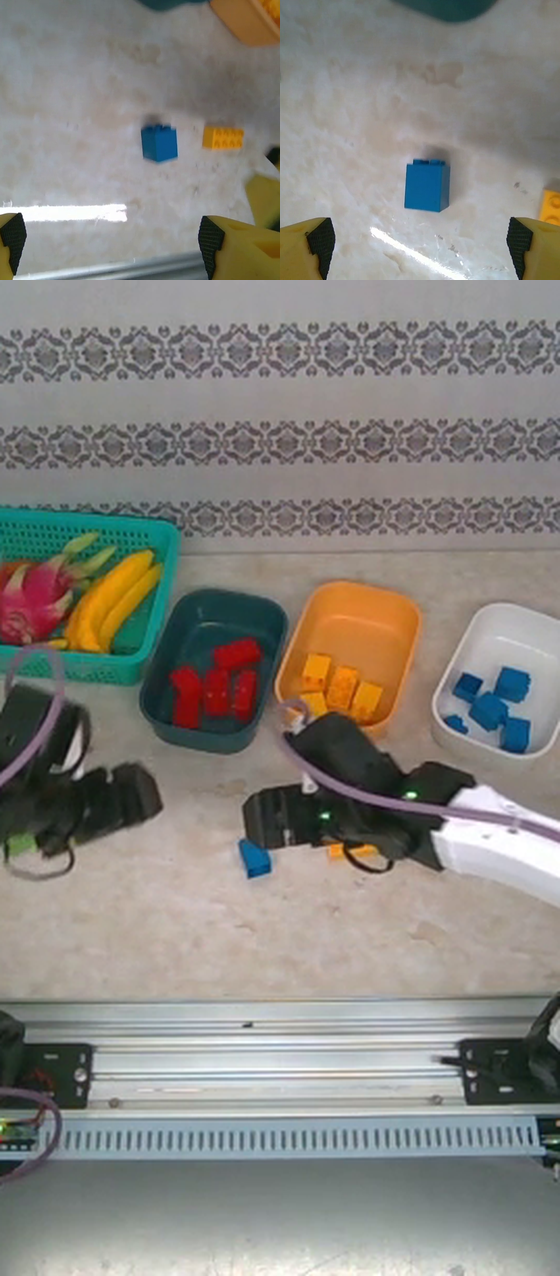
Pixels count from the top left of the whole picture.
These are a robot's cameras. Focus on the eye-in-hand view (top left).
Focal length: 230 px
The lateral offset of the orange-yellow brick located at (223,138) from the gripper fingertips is 16 cm right.
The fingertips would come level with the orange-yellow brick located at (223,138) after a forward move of 23 cm.
